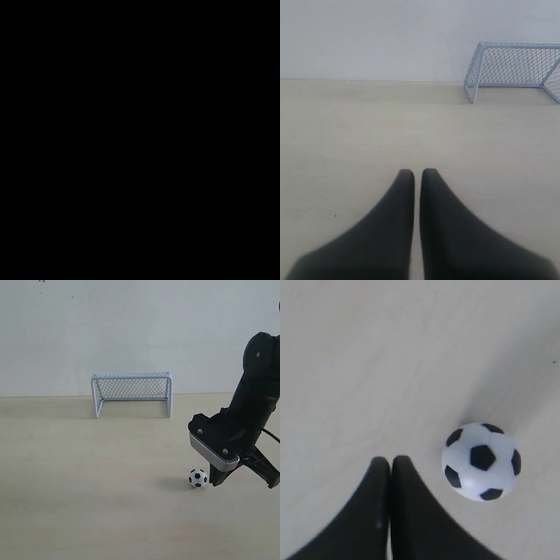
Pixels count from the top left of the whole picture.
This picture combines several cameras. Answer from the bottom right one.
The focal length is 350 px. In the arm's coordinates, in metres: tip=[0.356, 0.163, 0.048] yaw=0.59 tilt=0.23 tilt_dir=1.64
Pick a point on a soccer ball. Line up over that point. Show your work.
Soccer ball: pixel (481, 461)
Where the gripper would land: (378, 433)
Offset right in the picture ~ 0.040 m
Offset up in the picture ~ -0.003 m
Picture right, in the arm's axes = (cos(yaw), sin(yaw)) = (cos(0.59), sin(0.59)) = (0.831, 0.556)
Picture up, in the arm's axes = (-sin(yaw), cos(yaw)) = (-0.556, 0.831)
Move = offset right * picture right + offset up * picture up = 0.040 * (0.831, 0.556) + (-0.003) * (-0.556, 0.831) = (0.035, 0.020) m
Goal = tip + move = (0.356, 0.163) + (0.035, 0.020) = (0.391, 0.183) m
Length of the move = sqrt(0.035**2 + 0.020**2) = 0.040 m
Lined up before the move (within 0.02 m)? 0.040 >= 0.02, so no
